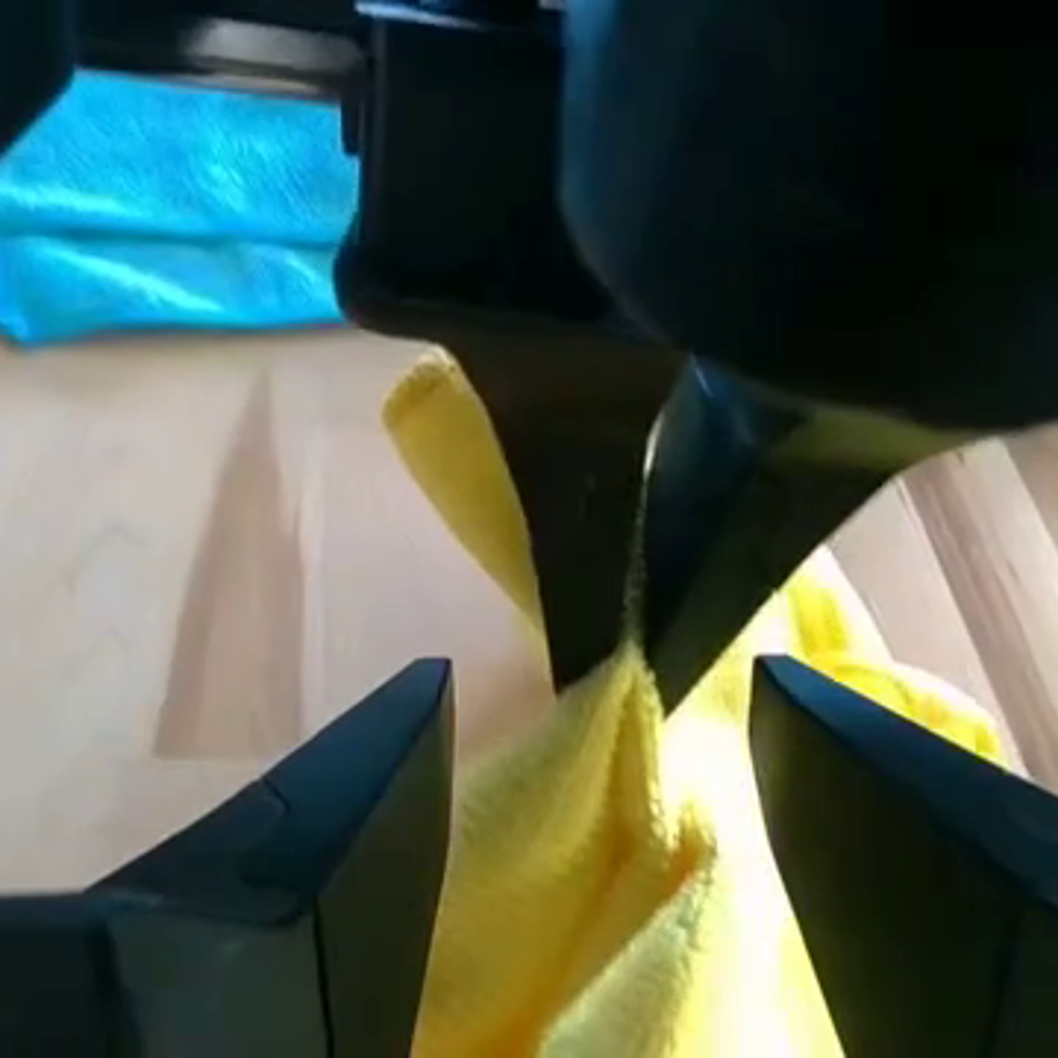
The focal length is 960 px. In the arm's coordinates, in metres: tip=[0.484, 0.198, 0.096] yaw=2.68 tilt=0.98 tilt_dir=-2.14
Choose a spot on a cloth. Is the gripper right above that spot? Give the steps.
Cloth: at (157, 216)
Where the gripper would land: (487, 912)
Offset right in the image ≈ -0.100 m
Offset up in the image ≈ 0.176 m
Image right, in the arm's axes = (cos(yaw), sin(yaw)) = (cos(2.68), sin(2.68)) = (-0.895, 0.445)
Image up, in the arm's axes = (-sin(yaw), cos(yaw)) = (-0.445, -0.895)
Move = offset right × image right + offset up × image up = -0.100 × (-0.895, 0.445) + 0.176 × (-0.445, -0.895) = (0.011, -0.202) m
Target = tip + move = (0.484, 0.198) + (0.011, -0.202) = (0.495, -0.004) m
Distance to move = √(0.011² + (-0.202)²) = 0.202 m
Lined up (within 0.02 m)? 0.202 ≥ 0.02, so no
